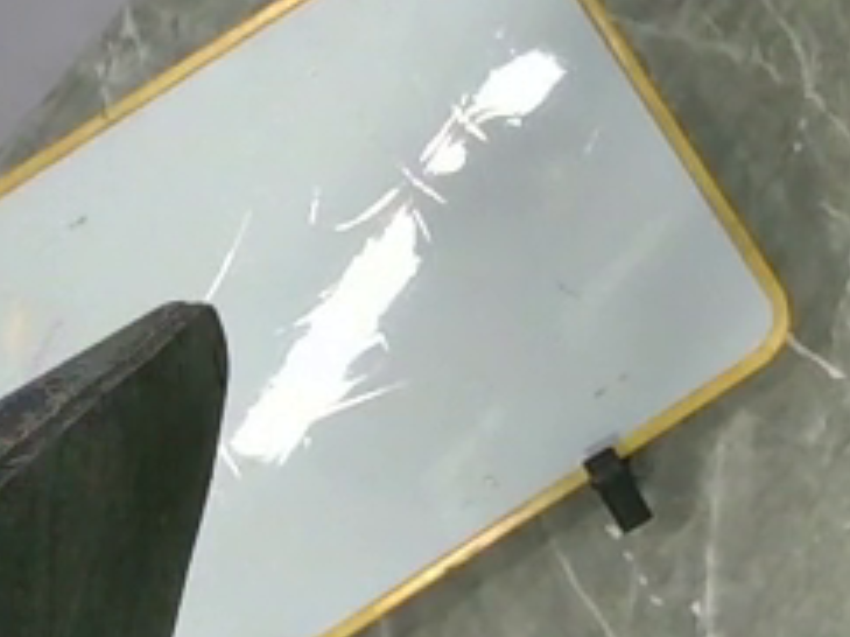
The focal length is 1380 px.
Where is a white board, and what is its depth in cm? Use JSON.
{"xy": [473, 260], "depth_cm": 50.8}
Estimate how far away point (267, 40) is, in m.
0.502
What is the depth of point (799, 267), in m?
0.549
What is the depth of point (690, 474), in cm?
52.8
